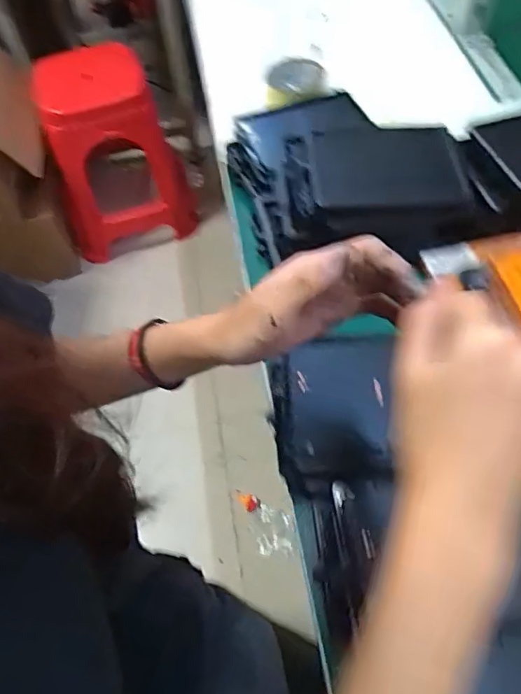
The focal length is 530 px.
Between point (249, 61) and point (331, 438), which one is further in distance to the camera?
point (249, 61)

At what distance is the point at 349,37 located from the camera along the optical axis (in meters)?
0.857

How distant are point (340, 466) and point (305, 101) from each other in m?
0.493

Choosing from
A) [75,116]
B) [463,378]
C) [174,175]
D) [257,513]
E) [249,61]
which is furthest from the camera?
[174,175]

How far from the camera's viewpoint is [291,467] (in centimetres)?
44.6

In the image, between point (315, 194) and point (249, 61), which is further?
point (249, 61)

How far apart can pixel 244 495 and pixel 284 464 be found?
0.822 meters

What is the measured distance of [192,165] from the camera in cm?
186.4

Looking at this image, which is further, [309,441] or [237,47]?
[237,47]

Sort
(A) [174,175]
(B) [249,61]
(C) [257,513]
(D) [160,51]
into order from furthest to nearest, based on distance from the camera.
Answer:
(D) [160,51]
(A) [174,175]
(C) [257,513]
(B) [249,61]

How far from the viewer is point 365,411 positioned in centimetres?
47.1

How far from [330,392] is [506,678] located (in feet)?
0.799

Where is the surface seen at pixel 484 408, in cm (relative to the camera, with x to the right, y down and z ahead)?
(9.6, 2.6, 22.4)

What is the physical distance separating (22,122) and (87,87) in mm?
184

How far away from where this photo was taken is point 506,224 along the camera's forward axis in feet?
1.841

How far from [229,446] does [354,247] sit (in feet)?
3.451

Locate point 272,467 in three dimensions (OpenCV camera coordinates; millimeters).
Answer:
(29, 288, 1253)

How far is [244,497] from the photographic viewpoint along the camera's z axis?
1229 millimetres

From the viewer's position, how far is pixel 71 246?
140.2 centimetres

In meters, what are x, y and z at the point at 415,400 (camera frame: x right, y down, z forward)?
(0.074, 0.025, 0.250)

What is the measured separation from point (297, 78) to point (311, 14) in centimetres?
20.9

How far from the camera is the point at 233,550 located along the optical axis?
1158mm

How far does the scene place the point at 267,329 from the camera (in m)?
0.310
